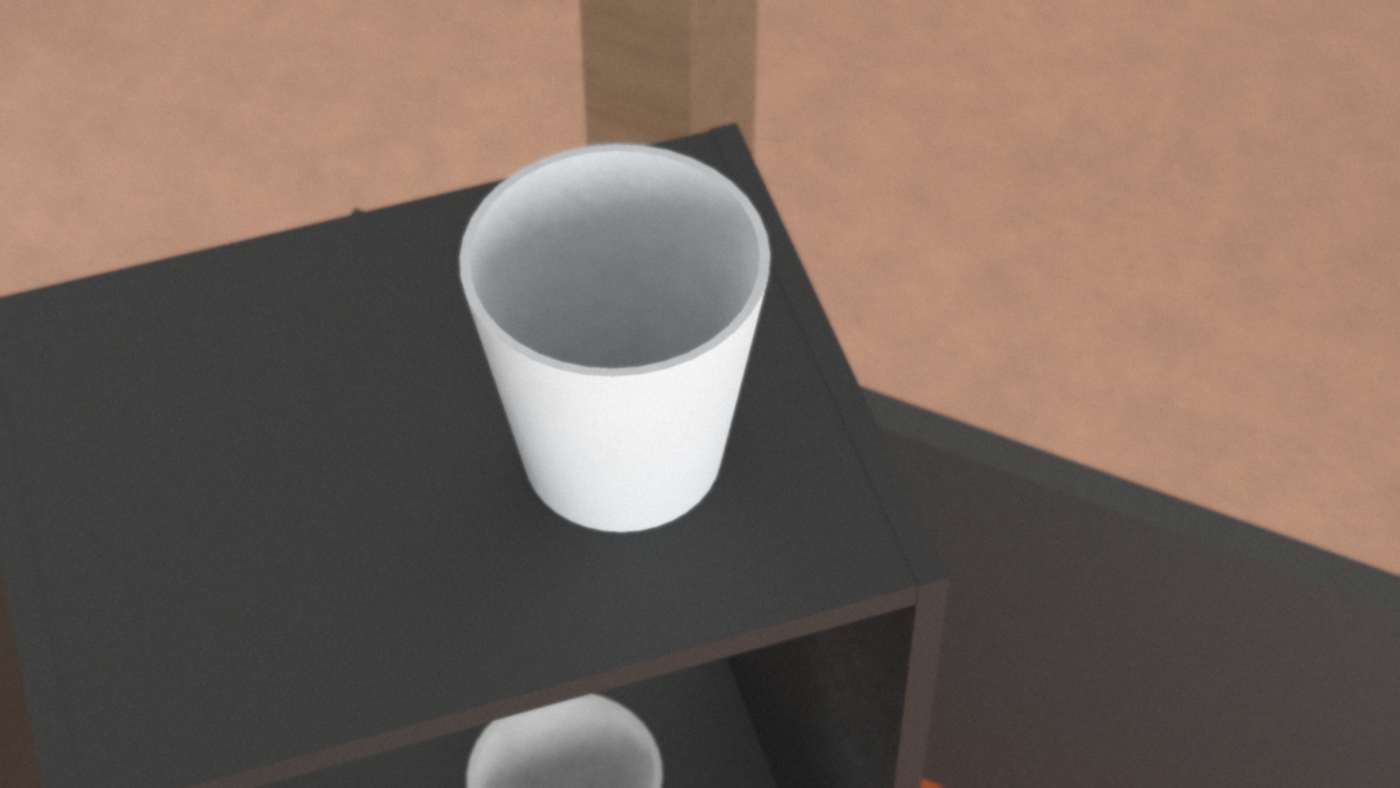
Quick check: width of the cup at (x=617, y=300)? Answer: ~8.5 centimeters
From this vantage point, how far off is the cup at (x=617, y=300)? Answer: ~81.0 centimeters
